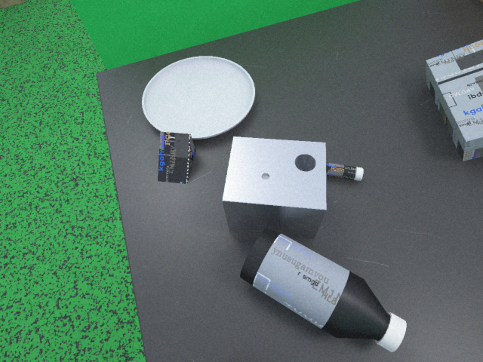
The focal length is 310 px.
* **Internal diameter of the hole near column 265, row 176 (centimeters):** 0.8 cm
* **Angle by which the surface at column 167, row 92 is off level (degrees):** 0 deg
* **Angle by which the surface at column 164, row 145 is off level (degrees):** 36 deg
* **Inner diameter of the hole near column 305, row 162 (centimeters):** 2.1 cm
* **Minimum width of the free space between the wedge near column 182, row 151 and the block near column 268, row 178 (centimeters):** 6.3 cm
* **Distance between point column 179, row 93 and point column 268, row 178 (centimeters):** 24.8 cm
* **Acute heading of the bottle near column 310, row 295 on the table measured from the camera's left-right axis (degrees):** 32 deg
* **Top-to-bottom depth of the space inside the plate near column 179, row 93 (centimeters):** 1.2 cm
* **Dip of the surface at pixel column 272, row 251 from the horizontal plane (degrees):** 3 deg
